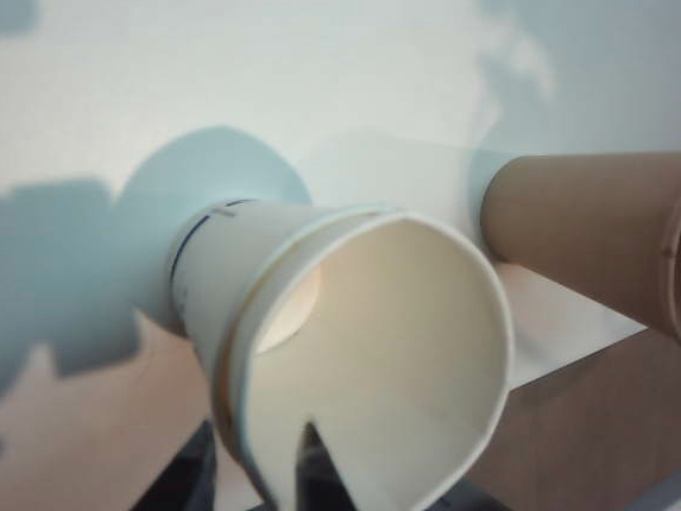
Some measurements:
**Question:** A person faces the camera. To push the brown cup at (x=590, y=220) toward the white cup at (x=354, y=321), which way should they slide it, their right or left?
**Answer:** right

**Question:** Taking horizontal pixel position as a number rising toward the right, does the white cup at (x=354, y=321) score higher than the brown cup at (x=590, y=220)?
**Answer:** no

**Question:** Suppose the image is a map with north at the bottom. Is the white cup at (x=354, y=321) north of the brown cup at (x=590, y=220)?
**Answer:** yes

